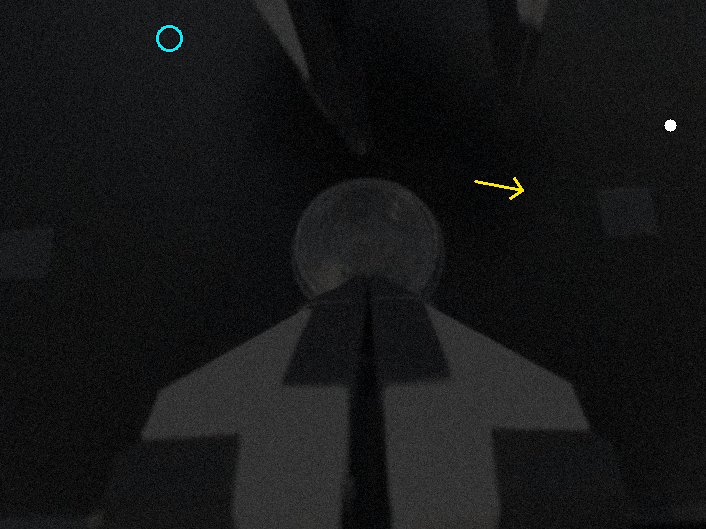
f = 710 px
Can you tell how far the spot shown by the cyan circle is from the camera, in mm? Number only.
280
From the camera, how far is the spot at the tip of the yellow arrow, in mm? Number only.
244
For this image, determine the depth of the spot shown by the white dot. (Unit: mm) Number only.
250
